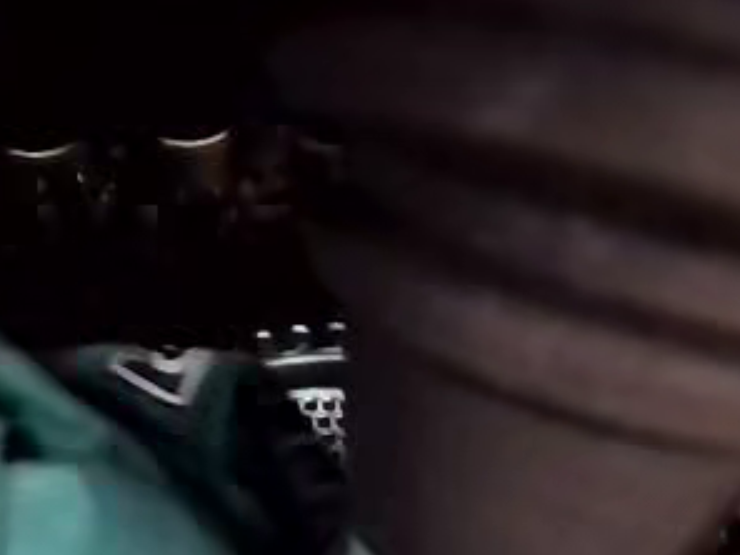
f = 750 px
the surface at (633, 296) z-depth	5.0 centimetres
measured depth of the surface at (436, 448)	5.6 centimetres
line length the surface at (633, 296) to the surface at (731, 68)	1.3 centimetres
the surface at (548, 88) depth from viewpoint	5.1 centimetres
